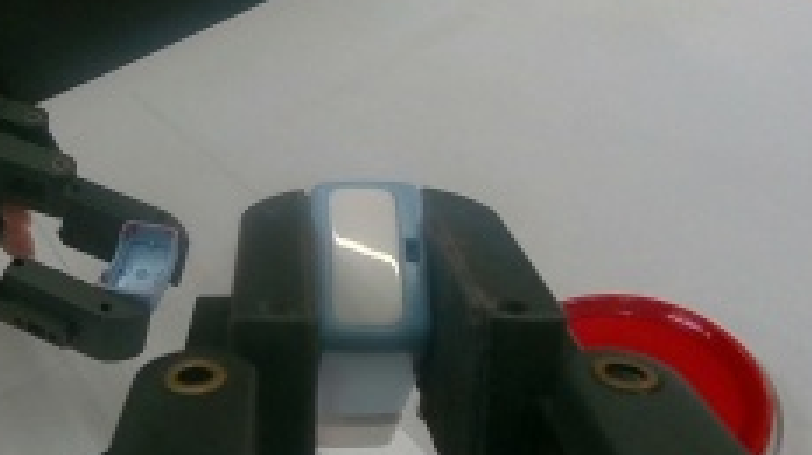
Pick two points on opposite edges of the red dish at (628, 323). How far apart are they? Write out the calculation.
True size ~ 6.2 cm
Edge pixels: (589, 296), (774, 416)
Size in pixels = sqrt((774 - 589)**2 + (416 - 296)**2) = 221 px
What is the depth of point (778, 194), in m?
0.287
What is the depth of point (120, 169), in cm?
41.4
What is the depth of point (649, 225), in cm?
29.0
